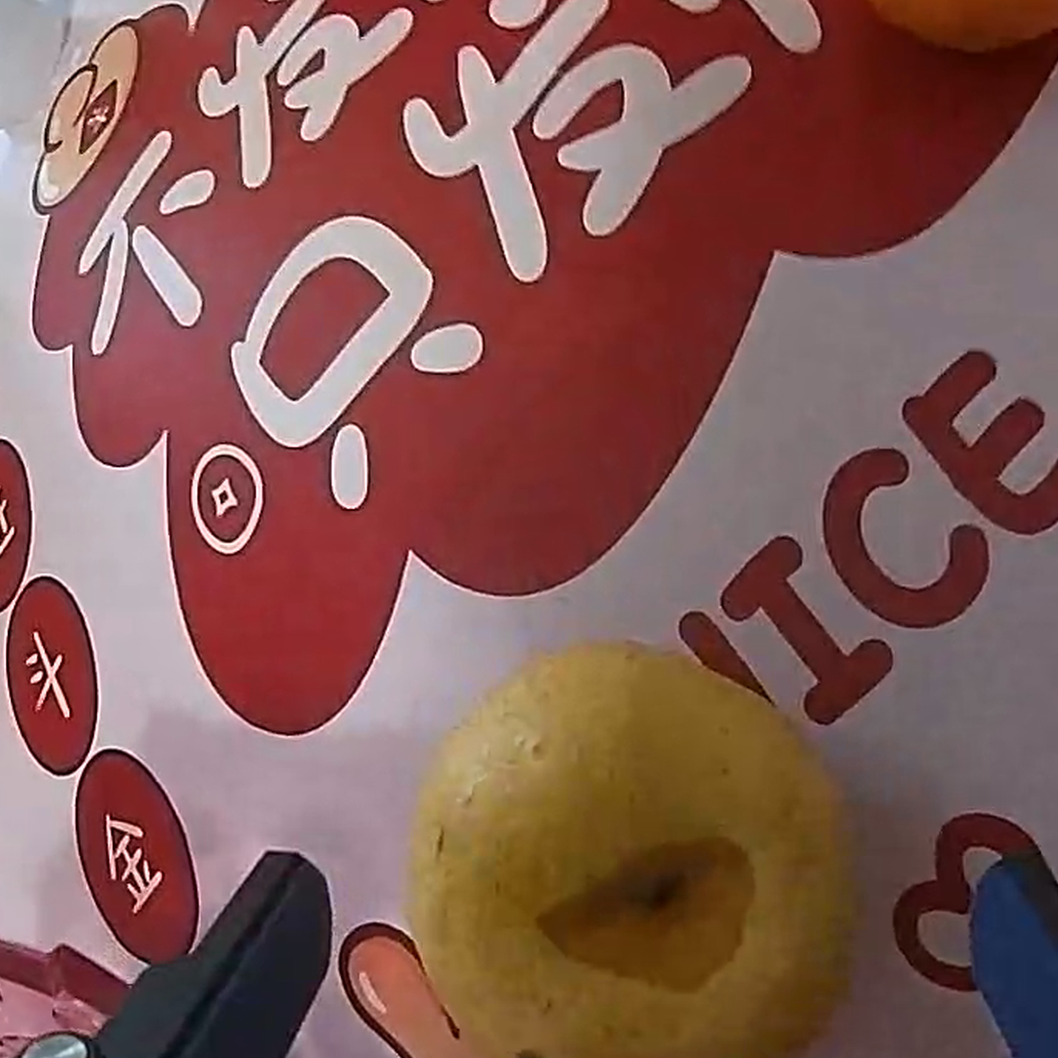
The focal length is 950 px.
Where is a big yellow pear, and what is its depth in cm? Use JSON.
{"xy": [631, 912], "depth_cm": 12.1}
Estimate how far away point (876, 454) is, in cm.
15.8
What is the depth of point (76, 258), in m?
0.262
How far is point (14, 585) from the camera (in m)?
0.266
